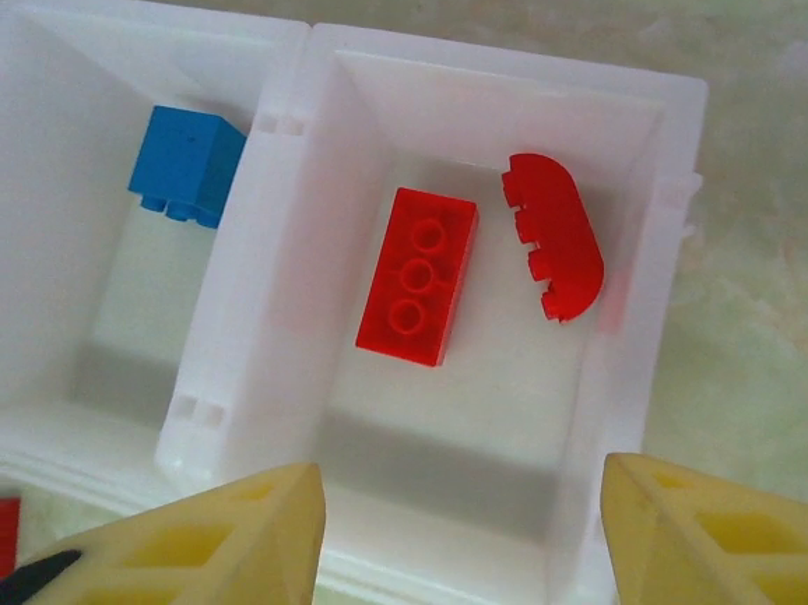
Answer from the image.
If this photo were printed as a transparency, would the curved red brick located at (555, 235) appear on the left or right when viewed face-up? right
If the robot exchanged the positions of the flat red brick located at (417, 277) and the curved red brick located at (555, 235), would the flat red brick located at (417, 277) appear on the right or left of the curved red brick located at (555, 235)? right
